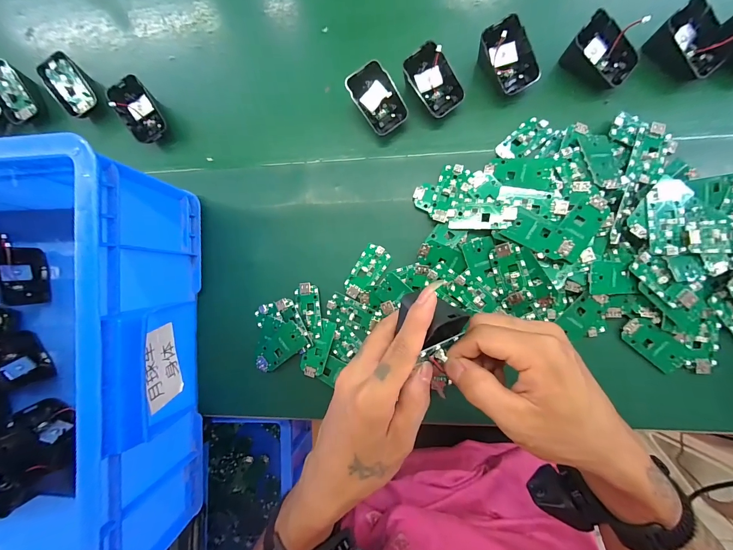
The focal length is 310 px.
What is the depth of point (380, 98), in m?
0.337
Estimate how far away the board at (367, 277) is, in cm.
35.3
